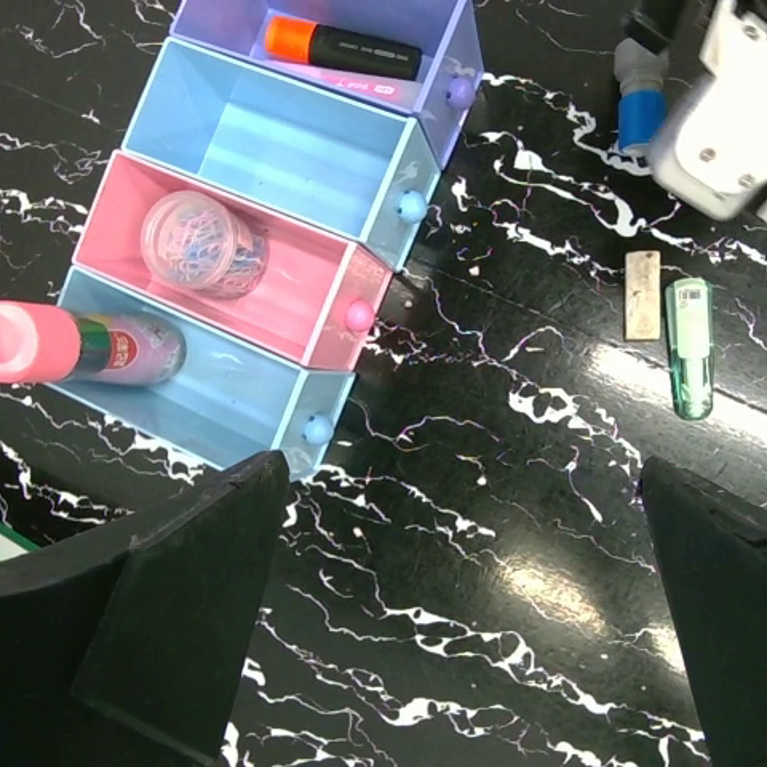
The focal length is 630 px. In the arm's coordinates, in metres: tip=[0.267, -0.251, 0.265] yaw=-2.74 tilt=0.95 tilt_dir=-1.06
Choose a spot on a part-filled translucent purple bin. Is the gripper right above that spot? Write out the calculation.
Part-filled translucent purple bin: pixel (230, 27)
Where the gripper would land: (524, 449)
Offset right in the picture ≈ -0.193 m
Offset up in the picture ≈ 0.275 m
Picture right, in the arm's axes = (cos(yaw), sin(yaw)) = (cos(-2.74), sin(-2.74)) = (-0.920, -0.391)
Picture up, in the arm's axes = (-sin(yaw), cos(yaw)) = (0.391, -0.920)
Move = offset right × picture right + offset up × picture up = -0.193 × (-0.920, -0.391) + 0.275 × (0.391, -0.920) = (0.285, -0.178) m
New position = tip + move = (0.267, -0.251) + (0.285, -0.178) = (0.552, -0.429) m
Distance to move = √(0.285² + (-0.178)²) = 0.336 m
Lined up (within 0.02 m)? 0.336 ≥ 0.02, so no
